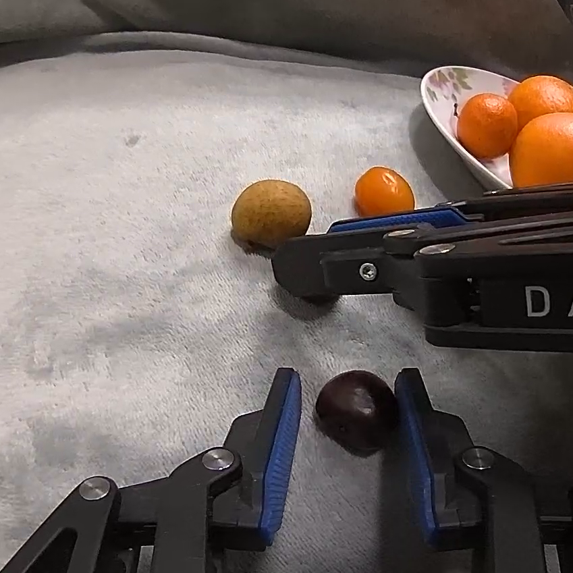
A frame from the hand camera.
Width-wise, the small brown round fruit at 358,414 comes in at 0.023 metres.
